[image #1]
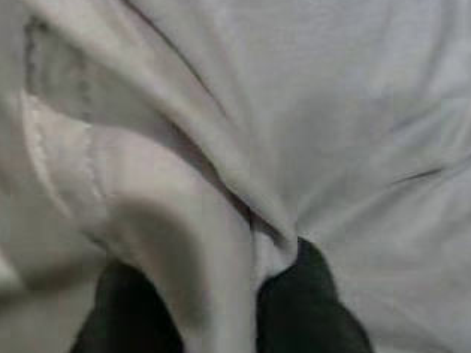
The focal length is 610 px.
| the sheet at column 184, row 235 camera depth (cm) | 6 |
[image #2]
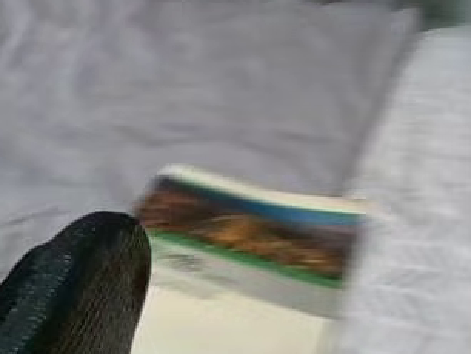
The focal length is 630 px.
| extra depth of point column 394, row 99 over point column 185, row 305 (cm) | 34 |
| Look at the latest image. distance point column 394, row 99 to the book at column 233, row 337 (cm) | 47 |
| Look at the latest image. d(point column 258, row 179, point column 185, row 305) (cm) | 19 |
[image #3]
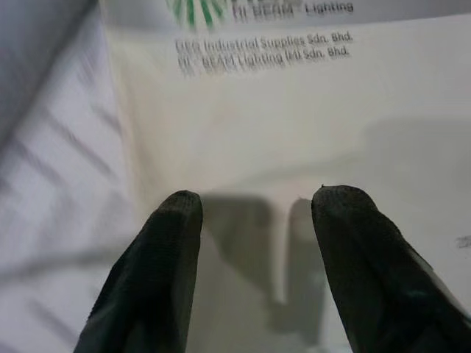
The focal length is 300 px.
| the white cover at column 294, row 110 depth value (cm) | 12 |
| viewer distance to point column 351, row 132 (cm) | 12 |
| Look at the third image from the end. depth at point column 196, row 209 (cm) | 6 |
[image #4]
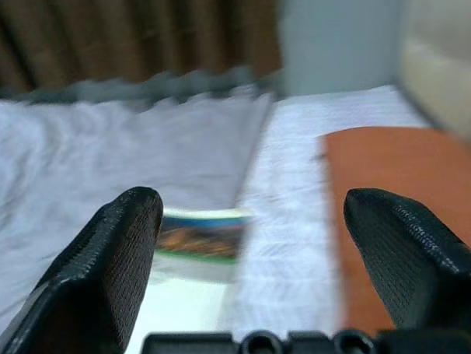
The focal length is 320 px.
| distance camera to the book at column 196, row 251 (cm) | 47 |
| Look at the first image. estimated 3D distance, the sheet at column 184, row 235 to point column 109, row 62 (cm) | 2 |
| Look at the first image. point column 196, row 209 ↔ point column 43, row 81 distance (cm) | 2 |
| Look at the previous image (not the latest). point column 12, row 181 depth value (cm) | 10 |
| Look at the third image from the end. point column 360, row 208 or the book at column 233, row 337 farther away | point column 360, row 208 |
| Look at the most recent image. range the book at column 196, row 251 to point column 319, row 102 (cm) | 67 |
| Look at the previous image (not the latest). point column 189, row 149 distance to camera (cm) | 11 |
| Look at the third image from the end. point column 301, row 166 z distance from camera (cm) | 65 |
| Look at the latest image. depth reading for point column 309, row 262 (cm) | 44 |
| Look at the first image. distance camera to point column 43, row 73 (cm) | 7 |
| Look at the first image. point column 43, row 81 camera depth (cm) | 7 |
